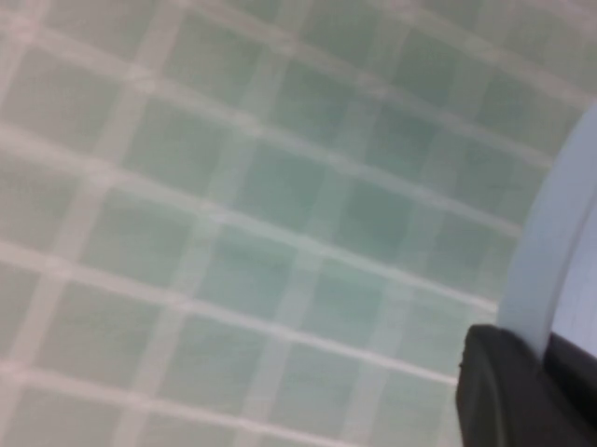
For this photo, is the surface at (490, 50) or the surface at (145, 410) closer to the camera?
The surface at (145, 410)
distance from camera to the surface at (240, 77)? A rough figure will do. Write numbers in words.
Ten inches
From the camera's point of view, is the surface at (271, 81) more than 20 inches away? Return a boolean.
False
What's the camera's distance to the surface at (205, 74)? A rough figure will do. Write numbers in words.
Ten inches
